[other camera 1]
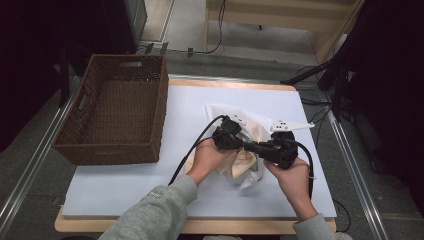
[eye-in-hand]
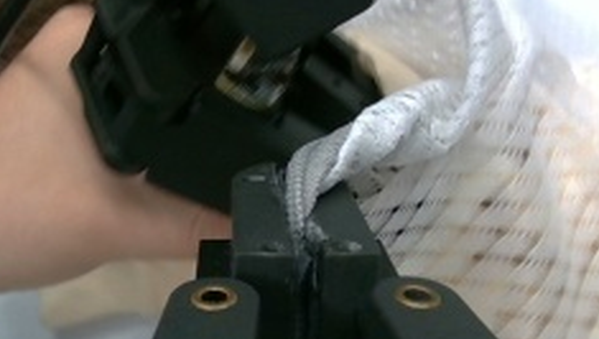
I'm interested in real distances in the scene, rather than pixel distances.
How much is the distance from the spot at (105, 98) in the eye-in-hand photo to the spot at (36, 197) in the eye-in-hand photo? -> 1.8 inches
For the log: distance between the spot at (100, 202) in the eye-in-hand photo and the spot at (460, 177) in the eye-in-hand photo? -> 3.8 inches
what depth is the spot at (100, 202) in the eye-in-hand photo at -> 5.9 inches
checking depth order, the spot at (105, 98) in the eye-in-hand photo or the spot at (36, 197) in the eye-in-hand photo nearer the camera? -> the spot at (105, 98) in the eye-in-hand photo
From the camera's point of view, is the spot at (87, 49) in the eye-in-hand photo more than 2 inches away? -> yes
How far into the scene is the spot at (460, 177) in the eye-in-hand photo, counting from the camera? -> 5.8 inches
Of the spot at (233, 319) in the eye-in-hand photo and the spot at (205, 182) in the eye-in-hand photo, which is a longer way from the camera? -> the spot at (205, 182) in the eye-in-hand photo
